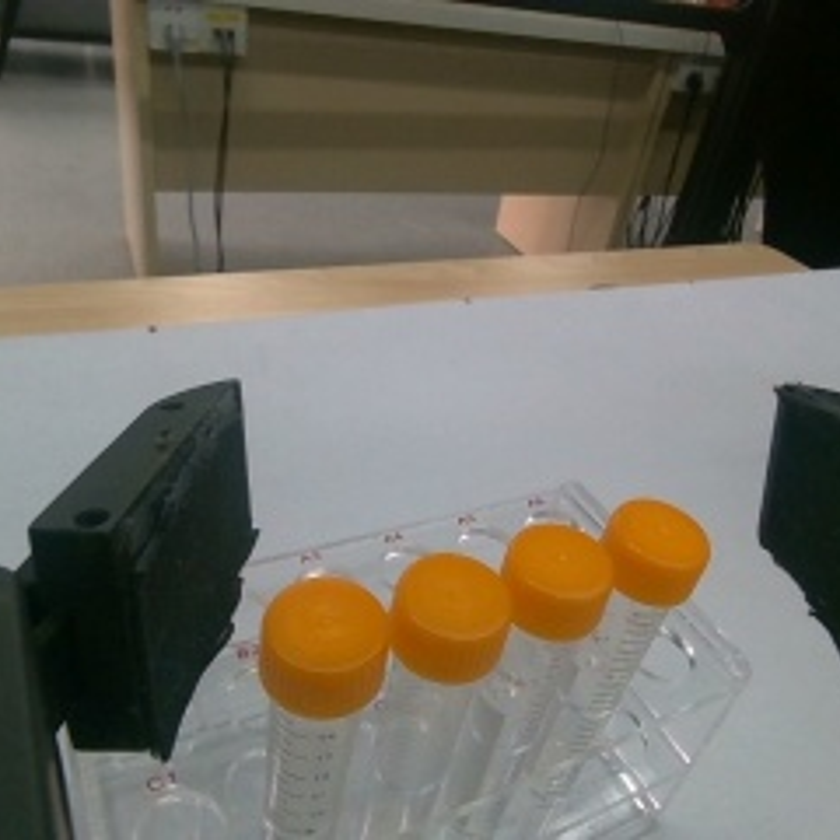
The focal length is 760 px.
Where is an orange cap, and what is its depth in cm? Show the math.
Pixel: (323, 624)
Endpoints: (323, 579), (323, 715)
Size in the image = 715 − 579 = 136 px
Actual size ≈ 2.1 cm
Depth = focal length × actual size ÷ size in the image = 760 × 2.1 ÷ 136 = 11.7 cm
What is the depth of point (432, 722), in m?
0.14
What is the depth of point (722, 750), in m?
0.26
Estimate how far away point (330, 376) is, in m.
0.41
